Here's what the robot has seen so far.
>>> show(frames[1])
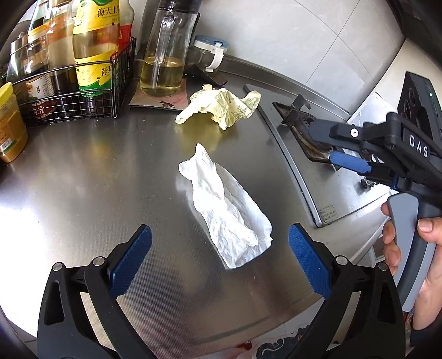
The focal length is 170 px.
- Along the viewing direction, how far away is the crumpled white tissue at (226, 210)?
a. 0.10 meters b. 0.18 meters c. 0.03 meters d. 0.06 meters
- b
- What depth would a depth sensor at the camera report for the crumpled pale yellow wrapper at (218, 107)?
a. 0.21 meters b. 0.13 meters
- a
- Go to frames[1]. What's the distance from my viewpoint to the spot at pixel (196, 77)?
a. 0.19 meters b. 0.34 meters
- b
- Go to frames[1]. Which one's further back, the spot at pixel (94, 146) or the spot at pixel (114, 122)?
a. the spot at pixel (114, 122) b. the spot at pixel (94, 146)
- a
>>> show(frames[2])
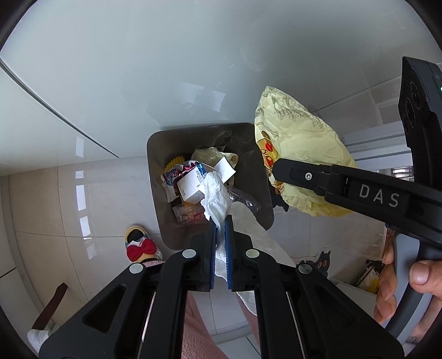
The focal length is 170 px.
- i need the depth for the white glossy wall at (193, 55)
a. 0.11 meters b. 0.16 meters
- a
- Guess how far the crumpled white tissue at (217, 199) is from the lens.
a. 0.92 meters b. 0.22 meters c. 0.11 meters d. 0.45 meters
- c
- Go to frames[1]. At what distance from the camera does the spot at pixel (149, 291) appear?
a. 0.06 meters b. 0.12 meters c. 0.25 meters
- b
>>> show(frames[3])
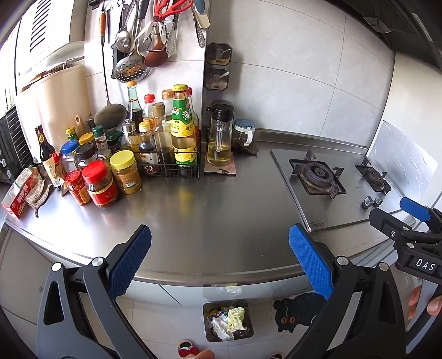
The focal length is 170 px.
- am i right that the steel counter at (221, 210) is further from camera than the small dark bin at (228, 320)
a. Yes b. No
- b
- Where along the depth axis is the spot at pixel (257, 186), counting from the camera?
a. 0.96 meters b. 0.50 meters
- b
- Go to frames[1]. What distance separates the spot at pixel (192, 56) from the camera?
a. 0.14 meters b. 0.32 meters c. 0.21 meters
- b
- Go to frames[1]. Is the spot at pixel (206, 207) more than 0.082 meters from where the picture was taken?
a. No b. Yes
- b
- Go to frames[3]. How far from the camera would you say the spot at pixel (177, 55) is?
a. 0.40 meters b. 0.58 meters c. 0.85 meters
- a
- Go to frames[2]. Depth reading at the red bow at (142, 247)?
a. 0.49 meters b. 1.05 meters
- a
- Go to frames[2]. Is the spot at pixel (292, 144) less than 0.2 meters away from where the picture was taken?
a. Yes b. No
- a
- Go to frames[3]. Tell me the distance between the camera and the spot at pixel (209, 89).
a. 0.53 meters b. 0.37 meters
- a
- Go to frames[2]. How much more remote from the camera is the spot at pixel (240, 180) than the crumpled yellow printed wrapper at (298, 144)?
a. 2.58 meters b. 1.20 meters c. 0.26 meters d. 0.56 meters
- c
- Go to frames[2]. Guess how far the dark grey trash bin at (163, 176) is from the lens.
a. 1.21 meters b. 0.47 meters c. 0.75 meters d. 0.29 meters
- d
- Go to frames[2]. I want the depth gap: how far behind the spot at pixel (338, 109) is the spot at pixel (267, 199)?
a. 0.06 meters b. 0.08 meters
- b
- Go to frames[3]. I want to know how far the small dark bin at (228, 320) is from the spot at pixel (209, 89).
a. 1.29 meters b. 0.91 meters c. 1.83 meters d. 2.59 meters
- b
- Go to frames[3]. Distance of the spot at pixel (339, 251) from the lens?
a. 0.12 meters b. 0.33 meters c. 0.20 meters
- b
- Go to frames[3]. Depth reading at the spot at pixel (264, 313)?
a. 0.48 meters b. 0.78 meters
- b
